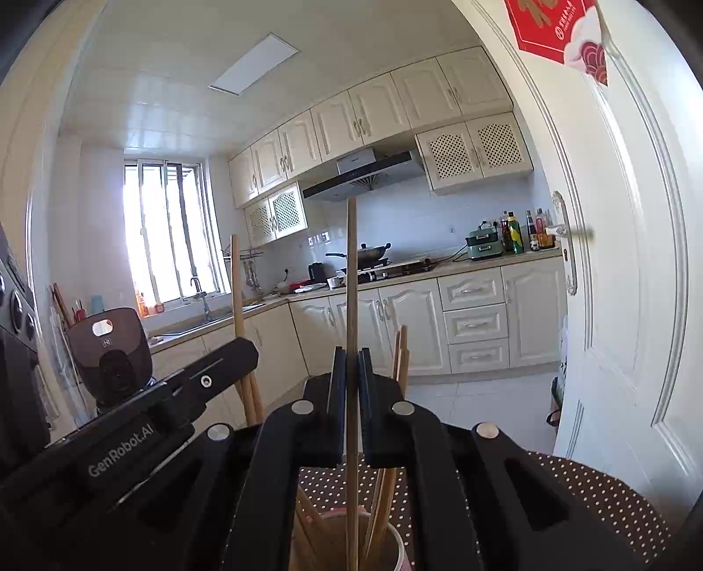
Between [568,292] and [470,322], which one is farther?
[470,322]

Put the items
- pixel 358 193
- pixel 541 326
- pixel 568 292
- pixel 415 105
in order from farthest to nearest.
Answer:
pixel 358 193 > pixel 415 105 > pixel 541 326 > pixel 568 292

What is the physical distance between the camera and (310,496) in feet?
0.862

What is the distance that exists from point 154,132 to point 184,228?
3.004 feet

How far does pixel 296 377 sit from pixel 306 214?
135.8 centimetres

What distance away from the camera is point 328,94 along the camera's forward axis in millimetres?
1754

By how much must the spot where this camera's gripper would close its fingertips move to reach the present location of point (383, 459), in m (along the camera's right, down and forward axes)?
(0.008, 0.012, -0.064)

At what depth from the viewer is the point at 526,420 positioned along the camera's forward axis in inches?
40.54

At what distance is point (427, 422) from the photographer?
7.2cm

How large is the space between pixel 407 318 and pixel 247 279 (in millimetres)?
1584

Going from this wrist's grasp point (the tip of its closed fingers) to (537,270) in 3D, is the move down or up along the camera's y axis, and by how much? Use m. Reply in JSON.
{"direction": "up", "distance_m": 0.136}

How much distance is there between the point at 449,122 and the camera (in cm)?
151.1

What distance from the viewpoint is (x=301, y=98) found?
1.733m

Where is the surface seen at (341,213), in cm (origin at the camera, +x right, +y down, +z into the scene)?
(-8.7, -66.0, 234.9)

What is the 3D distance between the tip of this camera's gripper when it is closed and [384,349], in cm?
178.7

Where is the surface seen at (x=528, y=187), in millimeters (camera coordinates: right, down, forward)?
(1290, -727, 1571)

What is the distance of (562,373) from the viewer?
0.892 metres

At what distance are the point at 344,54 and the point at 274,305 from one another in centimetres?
190.1

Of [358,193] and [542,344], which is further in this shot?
[358,193]

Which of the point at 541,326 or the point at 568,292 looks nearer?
the point at 568,292

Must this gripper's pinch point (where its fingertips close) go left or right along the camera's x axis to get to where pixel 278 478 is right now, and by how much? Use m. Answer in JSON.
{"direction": "left", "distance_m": 0.017}

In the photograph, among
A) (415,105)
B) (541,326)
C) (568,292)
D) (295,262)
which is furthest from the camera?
(295,262)

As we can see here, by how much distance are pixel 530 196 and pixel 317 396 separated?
6.939 ft

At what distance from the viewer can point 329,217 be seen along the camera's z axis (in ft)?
7.904

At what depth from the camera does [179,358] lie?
127.2cm

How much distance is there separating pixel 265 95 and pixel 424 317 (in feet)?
6.386

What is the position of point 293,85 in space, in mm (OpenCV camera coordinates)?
(-418, -1466, 1538)
